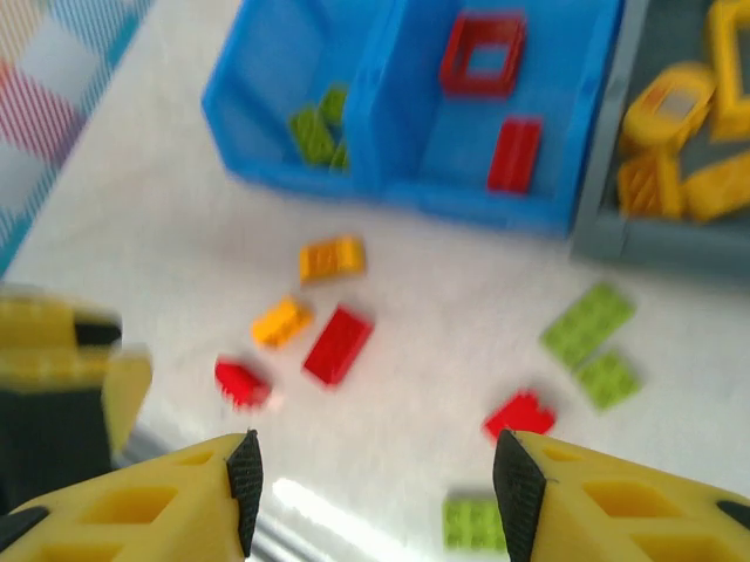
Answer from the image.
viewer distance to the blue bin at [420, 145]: 403 mm
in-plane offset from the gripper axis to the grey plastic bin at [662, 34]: 234 mm to the right and 90 mm up
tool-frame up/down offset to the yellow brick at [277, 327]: 137 mm down
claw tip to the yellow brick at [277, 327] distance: 314 mm
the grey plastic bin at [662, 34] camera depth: 370 mm
